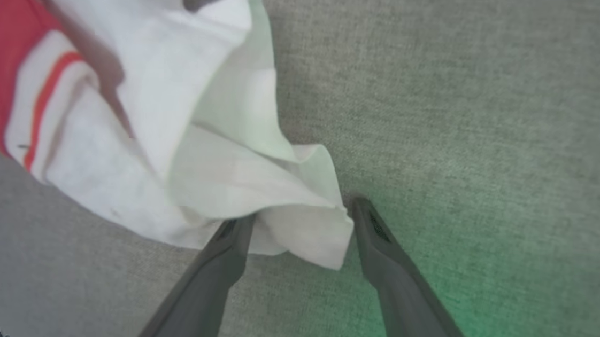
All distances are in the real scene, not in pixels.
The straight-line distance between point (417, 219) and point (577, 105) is 0.058 m.
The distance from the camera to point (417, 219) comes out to 0.086 m.
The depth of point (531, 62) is 0.077 m.
